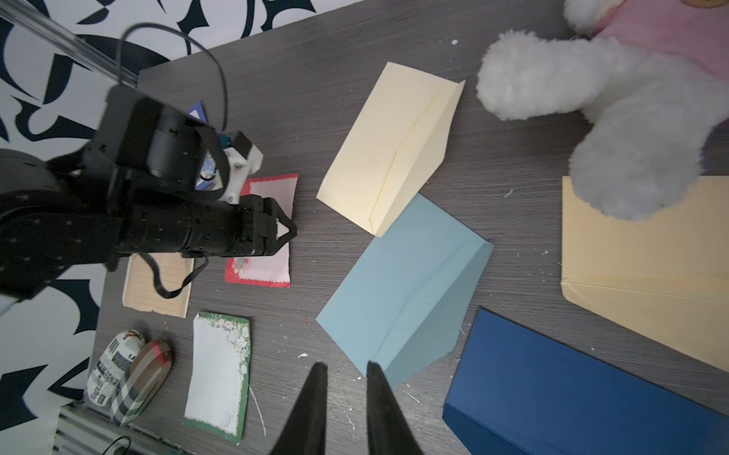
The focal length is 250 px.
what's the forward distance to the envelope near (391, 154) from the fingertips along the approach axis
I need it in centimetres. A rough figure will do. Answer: 30 cm.
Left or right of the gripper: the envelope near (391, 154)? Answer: Right.
